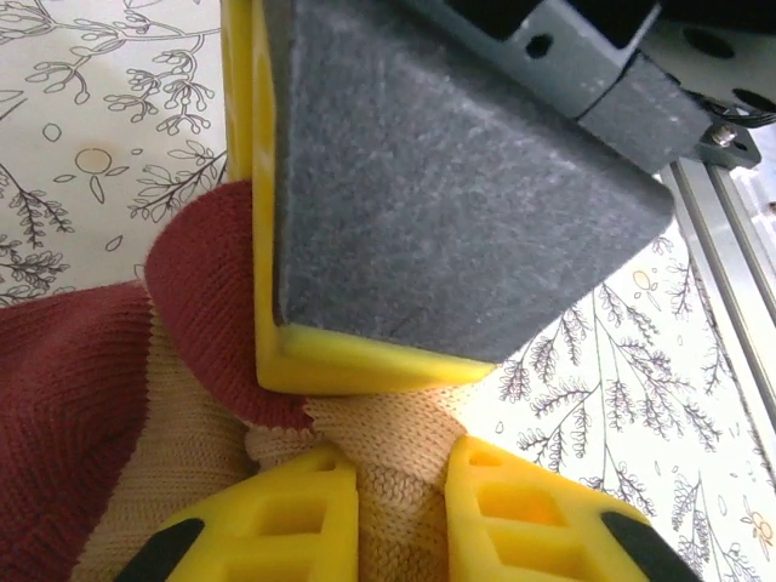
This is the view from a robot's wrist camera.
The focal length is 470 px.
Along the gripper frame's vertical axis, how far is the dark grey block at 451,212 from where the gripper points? up: 58 mm
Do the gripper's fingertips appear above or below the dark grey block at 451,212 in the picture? below
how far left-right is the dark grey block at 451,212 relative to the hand right: 4 mm
